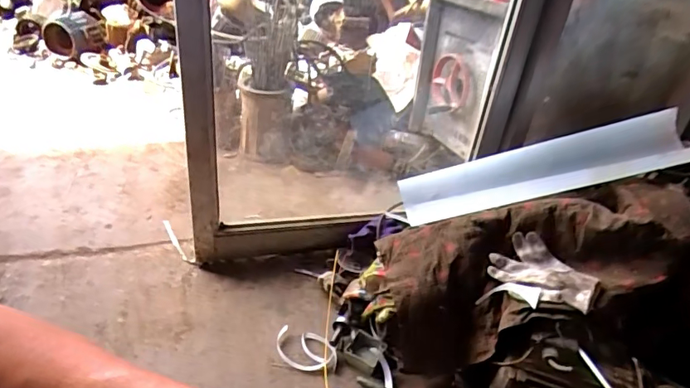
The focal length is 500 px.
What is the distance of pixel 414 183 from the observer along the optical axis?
45.59 inches

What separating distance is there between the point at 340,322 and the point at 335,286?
0.117 meters

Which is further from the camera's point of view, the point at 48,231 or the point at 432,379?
the point at 48,231

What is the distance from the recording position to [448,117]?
1.571 metres

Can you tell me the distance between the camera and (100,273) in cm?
119.0

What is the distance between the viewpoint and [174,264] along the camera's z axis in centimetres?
124.1

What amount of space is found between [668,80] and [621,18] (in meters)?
0.482

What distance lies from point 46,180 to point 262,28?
3.314ft

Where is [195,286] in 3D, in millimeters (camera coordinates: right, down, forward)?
(-367, 227, 1206)

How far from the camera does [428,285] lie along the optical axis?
37.76 inches

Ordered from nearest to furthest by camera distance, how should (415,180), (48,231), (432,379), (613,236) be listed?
1. (613,236)
2. (432,379)
3. (415,180)
4. (48,231)

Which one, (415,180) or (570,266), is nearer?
(570,266)

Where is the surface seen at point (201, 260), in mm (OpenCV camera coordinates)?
(-363, 169, 1244)

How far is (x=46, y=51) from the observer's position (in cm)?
240.8

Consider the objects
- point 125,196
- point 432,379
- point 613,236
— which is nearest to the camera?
point 613,236

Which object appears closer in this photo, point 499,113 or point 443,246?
point 443,246

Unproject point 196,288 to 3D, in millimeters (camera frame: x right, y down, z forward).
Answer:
(-363, 232, 1200)

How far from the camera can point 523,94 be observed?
1202mm

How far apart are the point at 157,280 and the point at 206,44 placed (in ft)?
1.870

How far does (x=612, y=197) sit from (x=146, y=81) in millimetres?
1977

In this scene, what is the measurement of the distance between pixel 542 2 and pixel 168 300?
1.052 m

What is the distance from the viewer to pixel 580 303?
0.902 metres

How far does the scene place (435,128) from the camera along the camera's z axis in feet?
5.350
